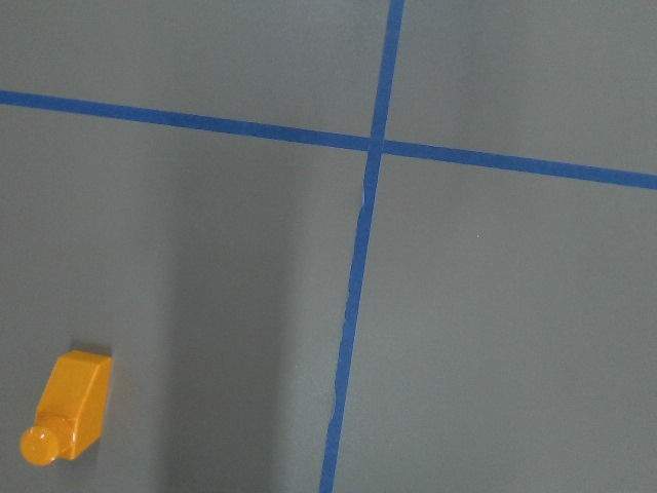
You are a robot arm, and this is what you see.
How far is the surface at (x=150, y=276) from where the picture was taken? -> 0.352 m.
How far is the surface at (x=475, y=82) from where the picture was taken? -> 0.333 m.
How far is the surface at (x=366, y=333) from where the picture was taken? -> 0.348 m.
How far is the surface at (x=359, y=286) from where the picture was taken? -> 0.346 m.
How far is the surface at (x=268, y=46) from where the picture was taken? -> 0.338 m.
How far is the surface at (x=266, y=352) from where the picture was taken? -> 0.352 m.
